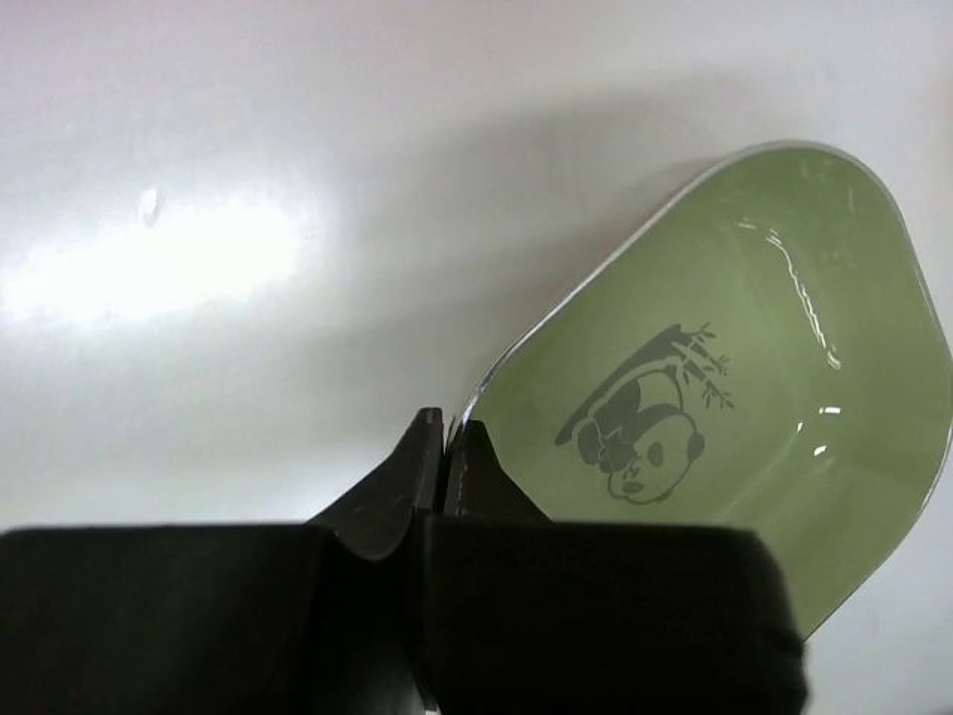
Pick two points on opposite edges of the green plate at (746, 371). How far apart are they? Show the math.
Physical size ~ 13.0 cm
Opposite edges: (617, 252), (902, 537)
Apparent size = sqrt((902 - 617)**2 + (537 - 252)**2) = 403 px
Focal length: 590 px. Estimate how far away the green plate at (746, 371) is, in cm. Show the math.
Depth = focal length * physical size / apparent size = 590 * 13.0 / 403 = 19.0 cm
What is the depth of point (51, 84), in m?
0.14
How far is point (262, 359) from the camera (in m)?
0.17
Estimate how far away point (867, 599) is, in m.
0.23
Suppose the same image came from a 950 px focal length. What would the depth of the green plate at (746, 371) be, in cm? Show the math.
Depth = focal length * physical size / apparent size = 950 * 13.0 / 403 = 30.6 cm
